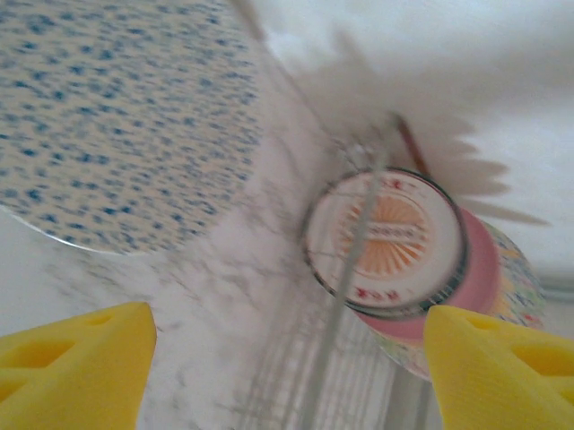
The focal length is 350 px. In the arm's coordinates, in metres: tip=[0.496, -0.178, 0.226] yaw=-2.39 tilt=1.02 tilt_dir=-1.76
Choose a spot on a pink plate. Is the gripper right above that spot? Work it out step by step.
Pink plate: pixel (475, 295)
Where the gripper would land: (31, 258)
Error right in the picture ≈ 0.368 m
Error up in the picture ≈ -0.058 m
Picture right, in the arm's axes = (cos(yaw), sin(yaw)) = (cos(-2.39), sin(-2.39)) = (-0.731, -0.683)
Picture up, in the arm's axes = (-sin(yaw), cos(yaw)) = (0.683, -0.731)
Move = error right * picture right + error up * picture up = 0.368 * (-0.731, -0.683) + (-0.058) * (0.683, -0.731) = (-0.309, -0.209) m
New position = tip + move = (0.496, -0.178) + (-0.309, -0.209) = (0.187, -0.387) m
Length of the move = sqrt((-0.309)^2 + (-0.209)^2) = 0.373 m
Lined up (within 0.02 m)? 0.373 >= 0.02, so no
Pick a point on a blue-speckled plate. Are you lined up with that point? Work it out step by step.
Blue-speckled plate: pixel (130, 130)
Where the gripper would land: (31, 258)
Error right in the picture ≈ 0.057 m
Error up in the picture ≈ 0.092 m
Picture right, in the arm's axes = (cos(yaw), sin(yaw)) = (cos(-2.39), sin(-2.39)) = (-0.731, -0.683)
Picture up, in the arm's axes = (-sin(yaw), cos(yaw)) = (0.683, -0.731)
Move = error right * picture right + error up * picture up = 0.057 * (-0.731, -0.683) + 0.092 * (0.683, -0.731) = (0.021, -0.106) m
New position = tip + move = (0.496, -0.178) + (0.021, -0.106) = (0.517, -0.284) m
Length of the move = sqrt(0.021^2 + (-0.106)^2) = 0.108 m
Lined up (within 0.02 m)? 0.108 >= 0.02, so no
